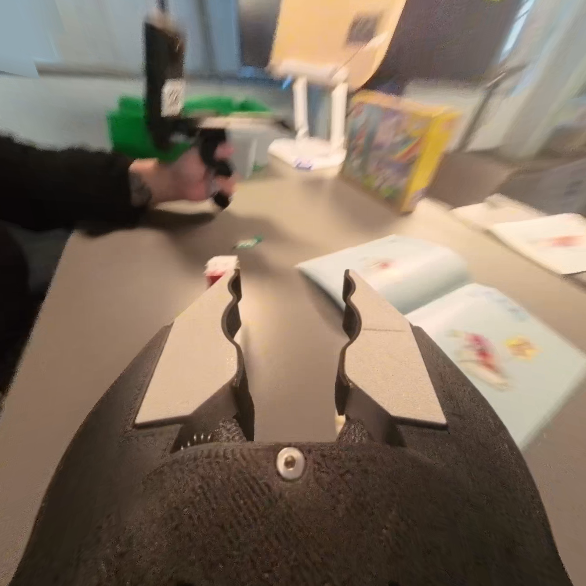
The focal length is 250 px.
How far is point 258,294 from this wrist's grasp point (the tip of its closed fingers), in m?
0.119

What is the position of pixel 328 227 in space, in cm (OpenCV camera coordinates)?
(5.5, -10.1, 37.9)

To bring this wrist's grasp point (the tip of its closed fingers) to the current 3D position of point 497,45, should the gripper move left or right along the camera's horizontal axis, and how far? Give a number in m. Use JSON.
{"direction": "right", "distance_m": 1.286}

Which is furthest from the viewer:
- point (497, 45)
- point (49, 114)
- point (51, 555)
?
point (49, 114)

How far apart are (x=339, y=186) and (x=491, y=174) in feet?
0.972

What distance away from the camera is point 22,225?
336 millimetres

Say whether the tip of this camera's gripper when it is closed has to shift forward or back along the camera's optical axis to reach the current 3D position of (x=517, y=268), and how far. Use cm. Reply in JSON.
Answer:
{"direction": "forward", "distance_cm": 17.6}

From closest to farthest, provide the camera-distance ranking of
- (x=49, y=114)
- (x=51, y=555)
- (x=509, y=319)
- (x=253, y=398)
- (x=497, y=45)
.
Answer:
1. (x=51, y=555)
2. (x=253, y=398)
3. (x=509, y=319)
4. (x=497, y=45)
5. (x=49, y=114)

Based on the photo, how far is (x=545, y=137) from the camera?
12.554 ft

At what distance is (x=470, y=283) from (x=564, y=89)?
5436 mm

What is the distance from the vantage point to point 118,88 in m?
2.065

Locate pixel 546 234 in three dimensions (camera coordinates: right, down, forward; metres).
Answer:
(0.406, -0.093, 0.393)

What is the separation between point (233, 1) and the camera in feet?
6.685

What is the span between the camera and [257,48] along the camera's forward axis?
118.6cm

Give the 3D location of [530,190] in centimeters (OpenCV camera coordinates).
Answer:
(280.0, -120.3, 289.8)

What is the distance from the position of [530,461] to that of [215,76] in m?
3.111

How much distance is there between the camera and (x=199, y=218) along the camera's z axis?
0.378 metres

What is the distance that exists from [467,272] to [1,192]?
0.594 meters

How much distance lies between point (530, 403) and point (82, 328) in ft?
1.241

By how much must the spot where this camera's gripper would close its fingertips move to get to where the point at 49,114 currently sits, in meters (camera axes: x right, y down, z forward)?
(-1.997, -1.455, 1.867)

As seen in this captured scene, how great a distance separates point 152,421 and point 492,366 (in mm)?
258

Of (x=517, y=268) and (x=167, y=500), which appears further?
(x=517, y=268)

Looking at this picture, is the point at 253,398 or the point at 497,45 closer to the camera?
the point at 253,398

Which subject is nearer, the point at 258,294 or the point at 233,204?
the point at 258,294

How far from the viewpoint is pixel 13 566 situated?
119mm

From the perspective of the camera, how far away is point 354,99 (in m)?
0.455

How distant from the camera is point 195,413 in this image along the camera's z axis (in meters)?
0.063
